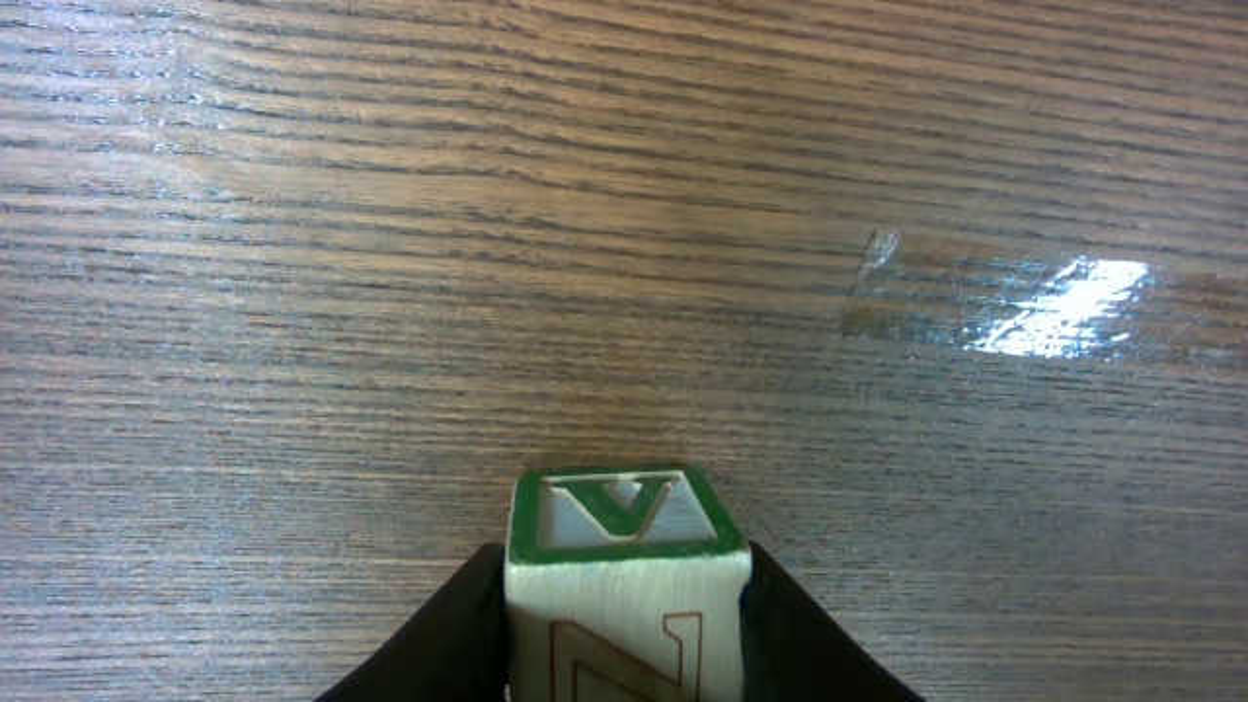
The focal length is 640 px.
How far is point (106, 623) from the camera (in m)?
0.100
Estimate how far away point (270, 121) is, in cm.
9.0
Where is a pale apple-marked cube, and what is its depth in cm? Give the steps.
Position in the image: (626, 574)
Edge pixels: (506, 584), (743, 584)
Size in pixels = 743 - 506 = 237 px
Real size ≈ 2.9 cm
Distance from the camera = focal length · real size / size in pixels = 640 · 2.9 / 237 = 7.8 cm
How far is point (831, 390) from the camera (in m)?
0.107
